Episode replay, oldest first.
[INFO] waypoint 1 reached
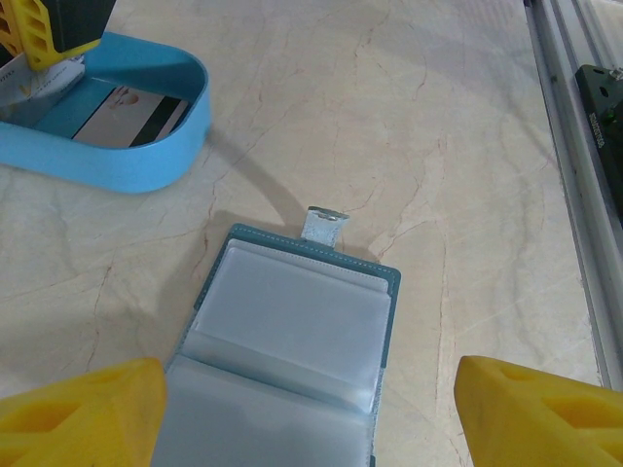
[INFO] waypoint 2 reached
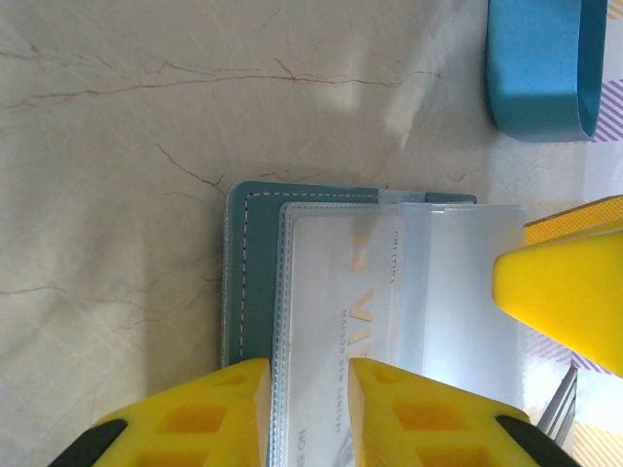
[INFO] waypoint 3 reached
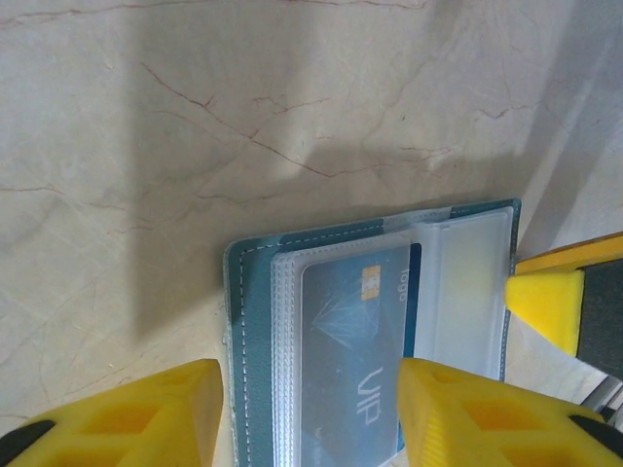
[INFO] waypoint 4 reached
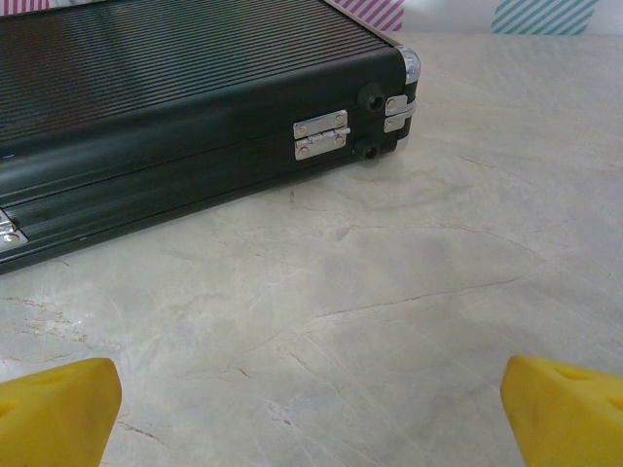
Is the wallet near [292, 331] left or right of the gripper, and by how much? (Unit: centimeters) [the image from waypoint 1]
0.7 to the left
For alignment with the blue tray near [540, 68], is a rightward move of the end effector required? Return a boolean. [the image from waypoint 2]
true
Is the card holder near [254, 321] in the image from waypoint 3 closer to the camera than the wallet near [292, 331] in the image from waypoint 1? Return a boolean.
true
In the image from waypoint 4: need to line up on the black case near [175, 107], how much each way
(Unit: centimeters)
6.2 to the left / 4.8 up
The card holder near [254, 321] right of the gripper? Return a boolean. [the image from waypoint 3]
false
